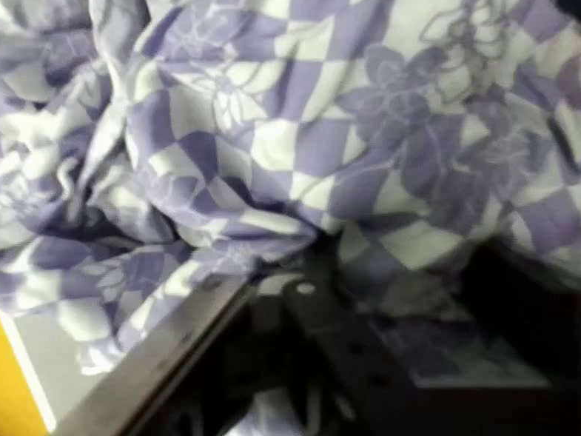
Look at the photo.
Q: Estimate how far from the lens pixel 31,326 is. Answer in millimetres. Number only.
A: 249
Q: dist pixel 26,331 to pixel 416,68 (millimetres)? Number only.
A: 216
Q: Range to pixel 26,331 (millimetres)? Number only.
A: 248
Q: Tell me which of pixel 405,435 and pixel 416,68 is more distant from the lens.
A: pixel 416,68
